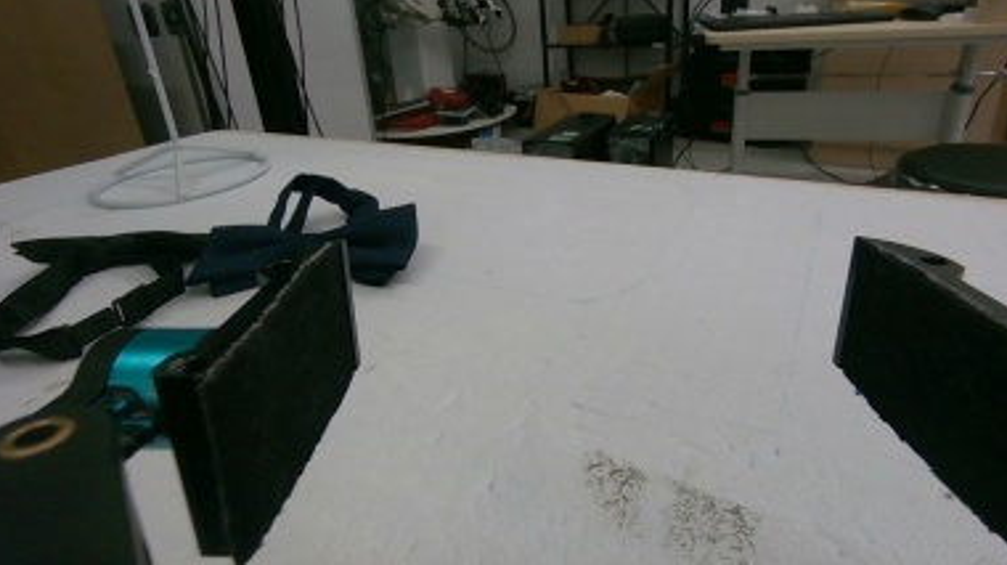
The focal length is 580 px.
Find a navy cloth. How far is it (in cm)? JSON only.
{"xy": [245, 248], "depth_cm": 30.7}
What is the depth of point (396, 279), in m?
0.296
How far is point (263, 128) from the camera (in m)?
1.452
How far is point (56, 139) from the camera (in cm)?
168.0
